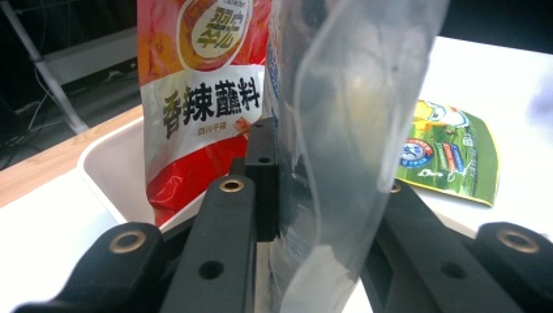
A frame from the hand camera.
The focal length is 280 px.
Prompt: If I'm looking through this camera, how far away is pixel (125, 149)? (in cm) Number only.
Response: 19.6

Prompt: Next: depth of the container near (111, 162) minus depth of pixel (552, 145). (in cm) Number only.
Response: -11.6

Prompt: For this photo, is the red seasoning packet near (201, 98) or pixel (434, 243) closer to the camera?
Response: pixel (434, 243)

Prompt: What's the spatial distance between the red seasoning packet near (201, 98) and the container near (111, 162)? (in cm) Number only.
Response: 7.4

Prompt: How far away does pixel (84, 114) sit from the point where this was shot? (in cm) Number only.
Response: 164.6

